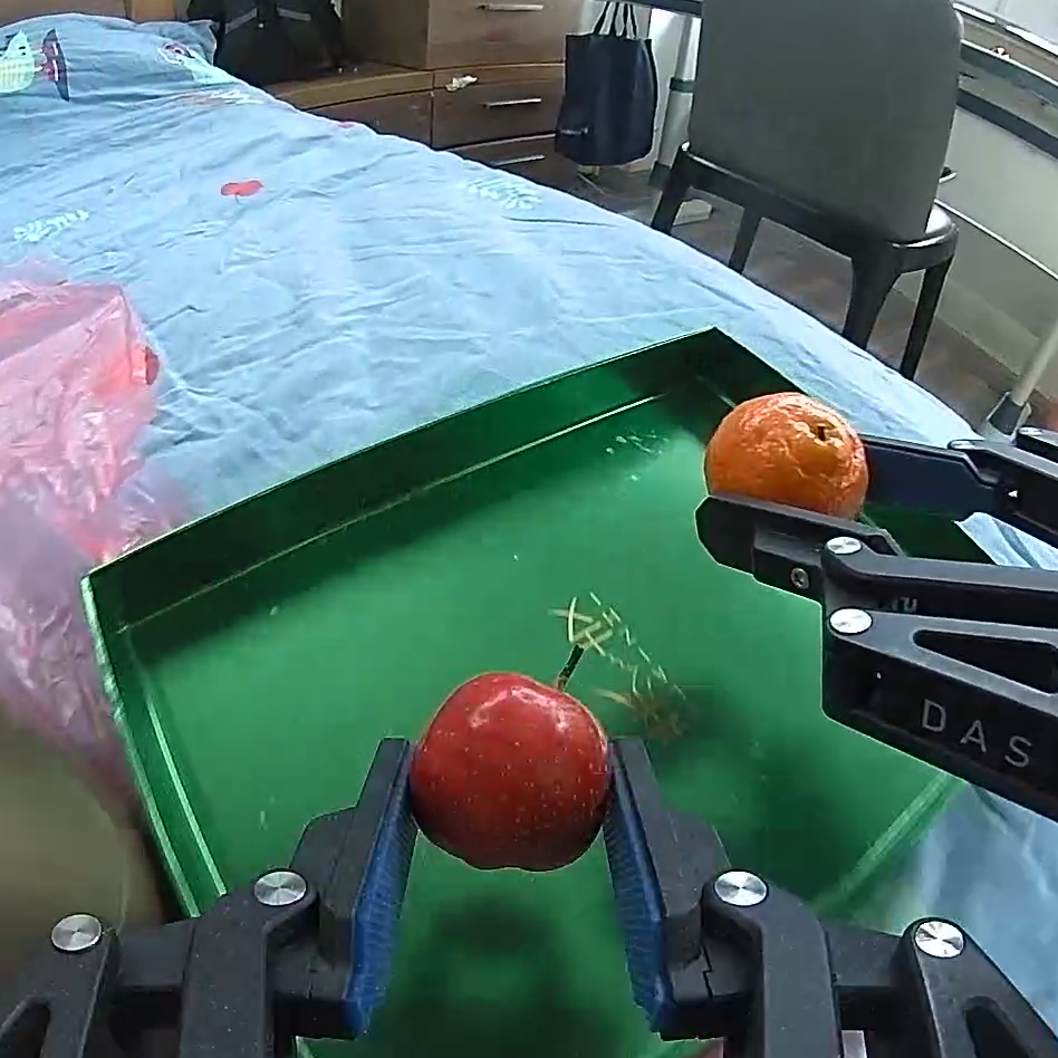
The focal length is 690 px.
- Would the lens need a longer focus distance for the red apple than for the orange at [786, 469]? Return JSON.
- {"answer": "no"}
- A lid slides in horizontally and hides the red apple only after hiding the orange at [786, 469]. From which side of the image does it enter: right or left? Return JSON.
- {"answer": "right"}
- Would a robot that believes the red apple is further left than the orange at [786, 469] in this view be mistaken? Return JSON.
- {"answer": "no"}
- If this photo were converted to a disparity image with closer points shown lighter, which would be lighter, the red apple or the orange at [786, 469]? Return JSON.
- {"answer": "the red apple"}
